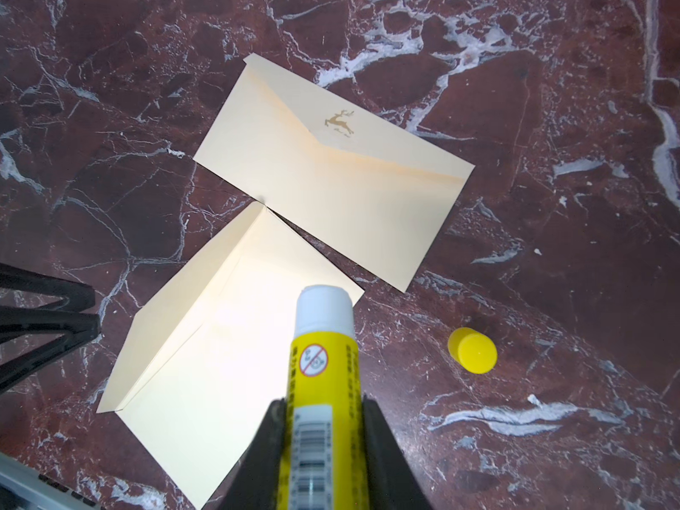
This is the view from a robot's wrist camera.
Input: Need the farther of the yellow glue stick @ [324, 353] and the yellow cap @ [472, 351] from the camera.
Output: the yellow cap
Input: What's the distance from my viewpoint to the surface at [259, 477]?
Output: 6.1 centimetres
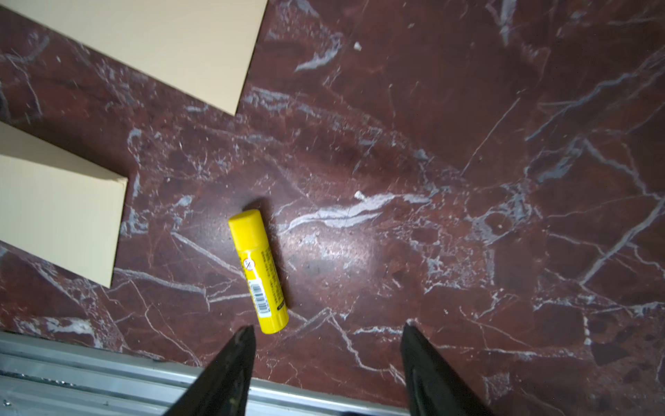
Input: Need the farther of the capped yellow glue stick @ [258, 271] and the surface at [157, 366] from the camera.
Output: the surface at [157, 366]
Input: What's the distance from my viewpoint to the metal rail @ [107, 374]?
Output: 25.9 centimetres
